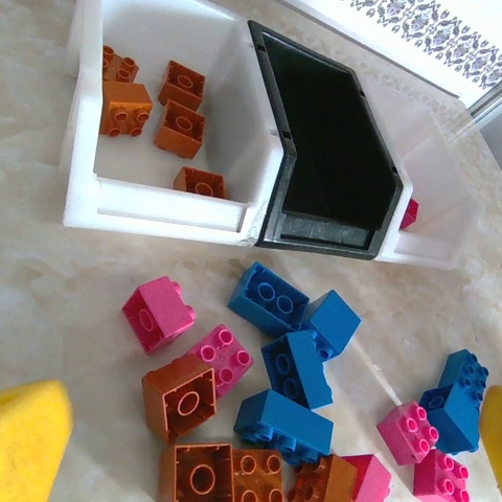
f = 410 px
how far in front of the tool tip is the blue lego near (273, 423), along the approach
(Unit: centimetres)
9.1 cm
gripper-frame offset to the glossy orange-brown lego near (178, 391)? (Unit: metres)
left by 0.049 m, down by 0.082 m, forward by 0.087 m
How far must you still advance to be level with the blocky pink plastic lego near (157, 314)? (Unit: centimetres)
11.1 cm
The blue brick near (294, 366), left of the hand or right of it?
right
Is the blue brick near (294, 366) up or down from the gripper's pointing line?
down
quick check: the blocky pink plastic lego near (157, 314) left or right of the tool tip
left
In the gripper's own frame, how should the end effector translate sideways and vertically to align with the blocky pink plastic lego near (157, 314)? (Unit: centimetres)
left by 6.2 cm, down by 5.1 cm
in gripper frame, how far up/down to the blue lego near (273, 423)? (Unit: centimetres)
down by 10.8 cm
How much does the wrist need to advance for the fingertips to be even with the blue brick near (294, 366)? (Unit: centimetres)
13.2 cm
